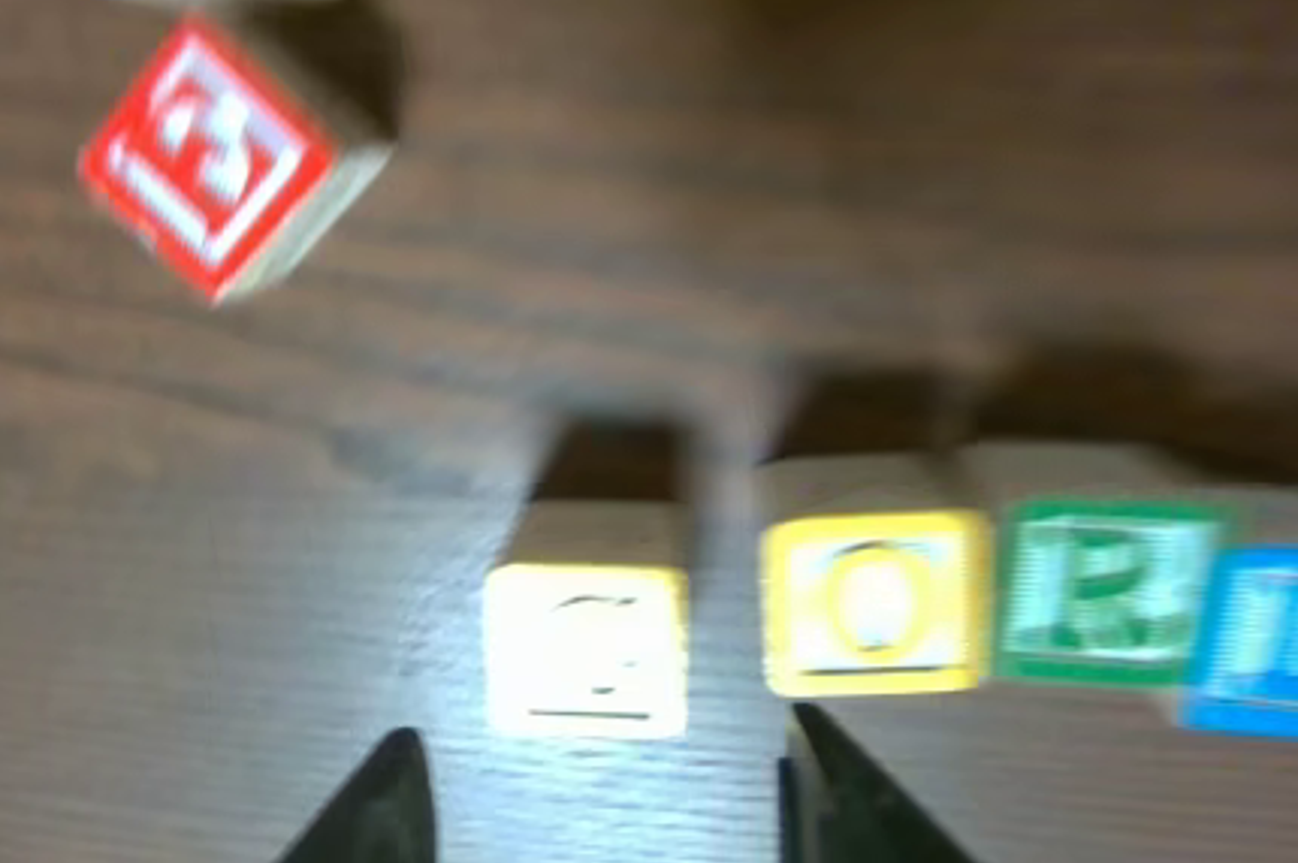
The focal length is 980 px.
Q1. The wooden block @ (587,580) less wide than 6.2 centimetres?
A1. Yes

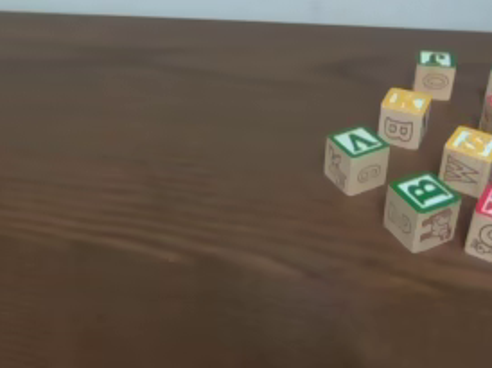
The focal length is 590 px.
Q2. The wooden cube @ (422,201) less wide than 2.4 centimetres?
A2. No

